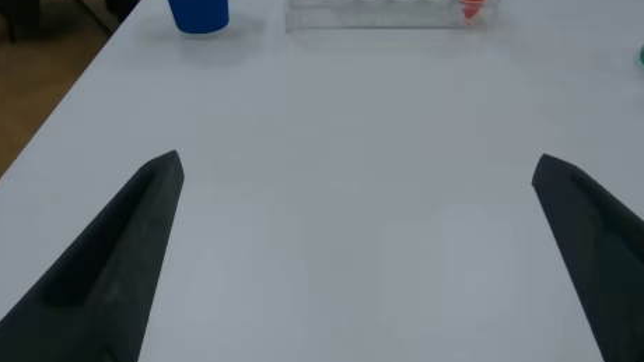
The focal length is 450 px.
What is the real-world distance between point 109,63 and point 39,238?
9.12 inches

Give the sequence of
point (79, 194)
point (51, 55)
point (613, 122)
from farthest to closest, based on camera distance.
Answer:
point (51, 55) → point (613, 122) → point (79, 194)

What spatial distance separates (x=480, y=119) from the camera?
38.5cm

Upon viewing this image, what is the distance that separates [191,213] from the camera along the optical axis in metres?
0.31

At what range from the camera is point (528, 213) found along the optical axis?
0.30 m

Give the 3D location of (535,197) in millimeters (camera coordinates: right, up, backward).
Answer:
(150, -12, -315)

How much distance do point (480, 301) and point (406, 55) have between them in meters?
0.29

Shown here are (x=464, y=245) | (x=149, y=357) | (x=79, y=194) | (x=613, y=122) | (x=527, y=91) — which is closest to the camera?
(x=149, y=357)

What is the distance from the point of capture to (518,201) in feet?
1.02

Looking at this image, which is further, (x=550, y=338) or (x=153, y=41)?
(x=153, y=41)

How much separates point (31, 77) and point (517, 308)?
214.4 cm

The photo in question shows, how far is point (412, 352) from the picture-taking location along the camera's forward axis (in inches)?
9.18

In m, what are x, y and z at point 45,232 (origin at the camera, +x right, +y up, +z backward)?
(-0.181, -0.034, -0.294)

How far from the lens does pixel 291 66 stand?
45.3cm

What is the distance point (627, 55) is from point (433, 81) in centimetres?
22.1

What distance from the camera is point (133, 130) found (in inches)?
14.77

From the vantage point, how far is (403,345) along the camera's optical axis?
236 mm

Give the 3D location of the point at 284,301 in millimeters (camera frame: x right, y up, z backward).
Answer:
(-21, -68, -256)

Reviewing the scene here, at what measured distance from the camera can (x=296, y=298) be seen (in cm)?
25.8

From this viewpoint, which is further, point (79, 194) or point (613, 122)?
point (613, 122)

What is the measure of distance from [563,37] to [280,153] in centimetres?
36.4

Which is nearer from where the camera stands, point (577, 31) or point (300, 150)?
point (300, 150)

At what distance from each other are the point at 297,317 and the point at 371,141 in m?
0.17
